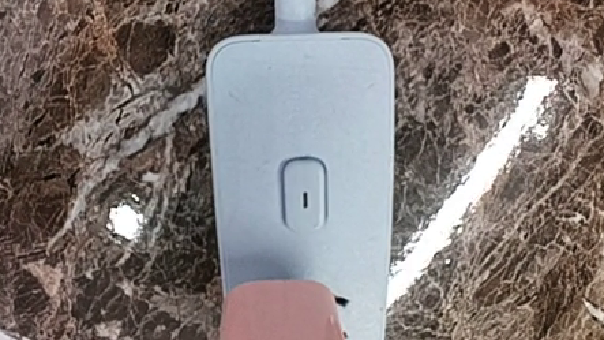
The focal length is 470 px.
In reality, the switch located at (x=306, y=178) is 0.4 inches wide.
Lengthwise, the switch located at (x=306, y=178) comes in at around 0.7 inches.
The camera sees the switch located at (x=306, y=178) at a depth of 4.3 inches.
